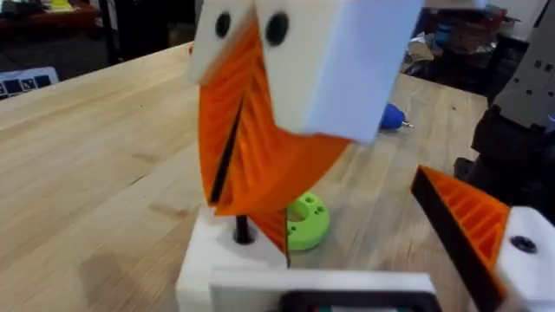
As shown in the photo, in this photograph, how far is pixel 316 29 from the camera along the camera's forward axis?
0.092 m

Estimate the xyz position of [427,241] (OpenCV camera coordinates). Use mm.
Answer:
(186, 101, 387)

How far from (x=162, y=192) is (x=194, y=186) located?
4.0 cm

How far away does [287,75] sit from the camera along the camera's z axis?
0.101 meters

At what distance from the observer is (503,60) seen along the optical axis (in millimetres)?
1635

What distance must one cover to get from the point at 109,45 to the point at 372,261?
283.8 centimetres

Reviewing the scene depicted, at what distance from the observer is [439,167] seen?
1.723 ft

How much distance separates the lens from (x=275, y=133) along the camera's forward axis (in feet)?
0.378

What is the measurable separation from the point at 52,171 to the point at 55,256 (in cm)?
14.1

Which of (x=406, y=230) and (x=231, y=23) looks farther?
(x=406, y=230)

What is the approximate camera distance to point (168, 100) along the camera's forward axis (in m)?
0.585

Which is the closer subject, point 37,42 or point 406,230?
point 406,230

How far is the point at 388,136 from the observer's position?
587 mm

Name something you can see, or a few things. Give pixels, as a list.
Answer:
- orange wedge [469, 216]
- bare white holder [231, 259]

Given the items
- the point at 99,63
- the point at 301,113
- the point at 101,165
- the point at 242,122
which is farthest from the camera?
the point at 99,63

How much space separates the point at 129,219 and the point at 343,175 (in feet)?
0.964

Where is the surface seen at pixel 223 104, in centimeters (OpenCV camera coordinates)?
(-2.4, -2.6, 14.8)

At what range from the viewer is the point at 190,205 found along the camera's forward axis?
0.382m
